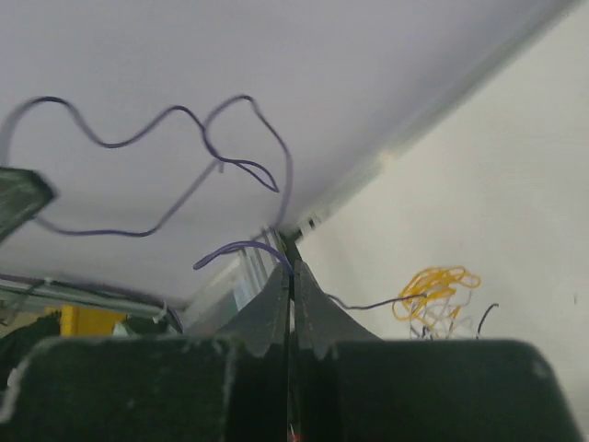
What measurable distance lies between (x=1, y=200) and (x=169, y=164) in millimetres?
417

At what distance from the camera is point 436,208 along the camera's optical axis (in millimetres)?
493

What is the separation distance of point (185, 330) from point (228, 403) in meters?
0.78

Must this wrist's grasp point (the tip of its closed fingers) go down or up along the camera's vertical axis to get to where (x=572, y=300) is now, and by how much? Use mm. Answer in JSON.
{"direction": "down", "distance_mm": 59}

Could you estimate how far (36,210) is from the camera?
5.17 inches

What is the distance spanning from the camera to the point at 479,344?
3.3 centimetres

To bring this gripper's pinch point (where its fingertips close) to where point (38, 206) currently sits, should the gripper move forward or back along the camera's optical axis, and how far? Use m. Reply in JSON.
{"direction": "back", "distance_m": 0.019}

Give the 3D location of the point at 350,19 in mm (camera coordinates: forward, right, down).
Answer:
(451, 69, -261)

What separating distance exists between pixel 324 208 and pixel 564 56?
0.40 meters

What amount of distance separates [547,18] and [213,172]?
1.737ft

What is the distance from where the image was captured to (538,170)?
0.42 metres

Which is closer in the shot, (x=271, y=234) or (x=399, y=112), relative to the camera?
(x=399, y=112)

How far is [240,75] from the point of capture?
459 mm

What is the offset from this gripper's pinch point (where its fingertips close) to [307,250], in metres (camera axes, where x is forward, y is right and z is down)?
(0.469, 0.022, 0.024)

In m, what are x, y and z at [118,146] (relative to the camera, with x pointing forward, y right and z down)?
(0.477, -0.237, -0.106)

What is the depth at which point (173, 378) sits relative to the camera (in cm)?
3.1

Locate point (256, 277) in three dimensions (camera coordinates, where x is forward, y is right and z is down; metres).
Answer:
(0.669, -0.073, 0.096)

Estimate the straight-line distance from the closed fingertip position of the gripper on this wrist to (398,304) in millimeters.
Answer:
372

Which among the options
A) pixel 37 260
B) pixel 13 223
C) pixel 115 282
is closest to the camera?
pixel 13 223

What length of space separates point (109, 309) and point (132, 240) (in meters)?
0.16

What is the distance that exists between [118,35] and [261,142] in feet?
0.76

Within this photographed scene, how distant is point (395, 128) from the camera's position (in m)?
0.61

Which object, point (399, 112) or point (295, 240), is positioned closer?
point (399, 112)

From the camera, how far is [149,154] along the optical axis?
1.646ft

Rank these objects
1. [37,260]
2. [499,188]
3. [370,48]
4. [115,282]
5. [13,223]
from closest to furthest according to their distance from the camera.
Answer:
[13,223], [499,188], [370,48], [37,260], [115,282]

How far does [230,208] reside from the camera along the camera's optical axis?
0.63 metres

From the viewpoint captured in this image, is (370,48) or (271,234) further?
(271,234)
